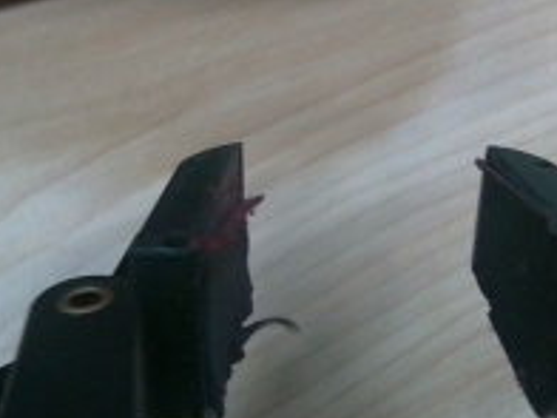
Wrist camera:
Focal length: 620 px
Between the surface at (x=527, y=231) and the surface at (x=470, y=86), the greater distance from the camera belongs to the surface at (x=470, y=86).
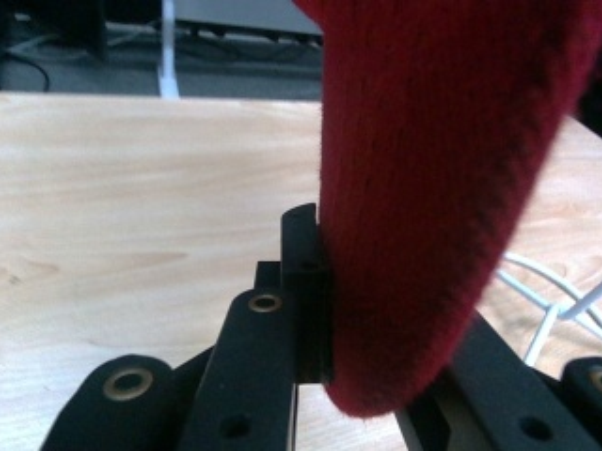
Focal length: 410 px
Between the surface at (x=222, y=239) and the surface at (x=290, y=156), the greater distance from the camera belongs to the surface at (x=290, y=156).
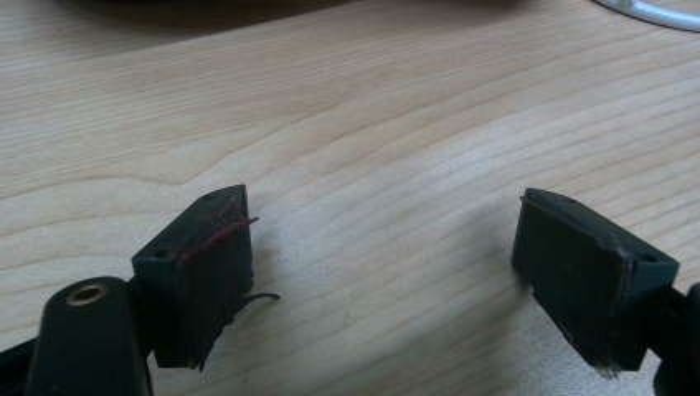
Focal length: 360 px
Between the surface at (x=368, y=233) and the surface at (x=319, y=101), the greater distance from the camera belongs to the surface at (x=319, y=101).
